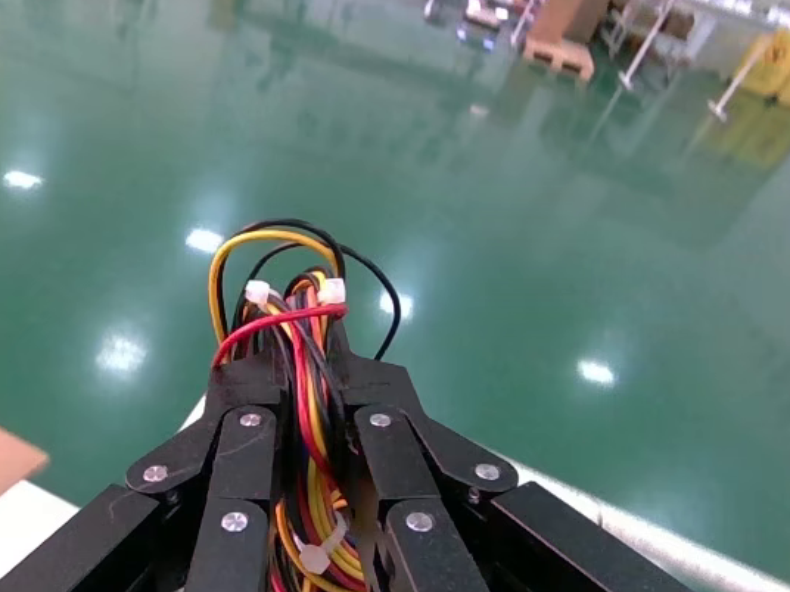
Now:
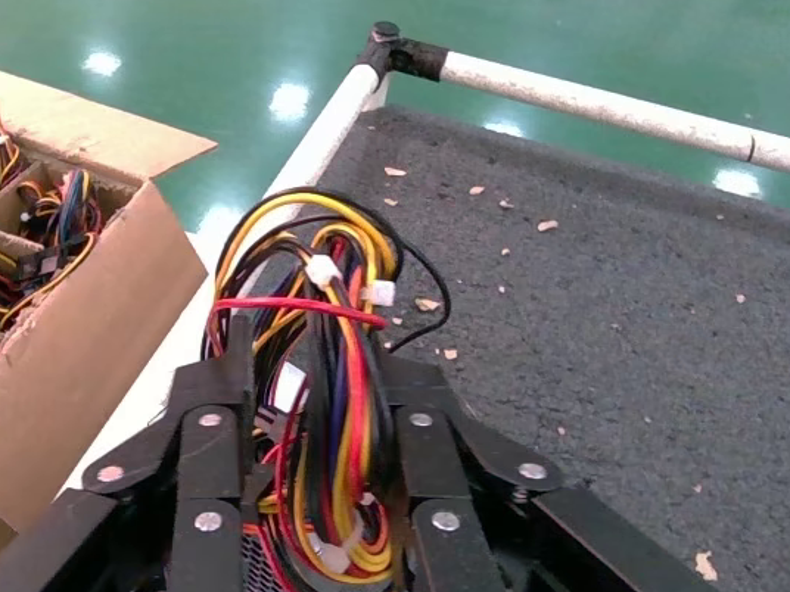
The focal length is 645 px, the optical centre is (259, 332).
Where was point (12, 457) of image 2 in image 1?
out of view
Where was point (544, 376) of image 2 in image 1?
out of view
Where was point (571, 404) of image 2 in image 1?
out of view
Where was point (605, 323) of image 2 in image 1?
out of view
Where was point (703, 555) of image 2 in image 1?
out of view
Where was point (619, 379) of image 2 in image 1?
out of view
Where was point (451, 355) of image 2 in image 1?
out of view
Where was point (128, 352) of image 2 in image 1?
out of view
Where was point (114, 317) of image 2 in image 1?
out of view
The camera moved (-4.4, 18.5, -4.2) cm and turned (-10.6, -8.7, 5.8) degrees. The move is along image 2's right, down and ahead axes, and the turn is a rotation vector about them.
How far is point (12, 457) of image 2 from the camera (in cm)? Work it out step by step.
Same point in image 1: out of view, so can't triangulate
Depth ~ 36.0 cm
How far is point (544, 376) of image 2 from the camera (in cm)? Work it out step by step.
Same point in image 1: out of view, so can't triangulate
Depth ~ 46.0 cm
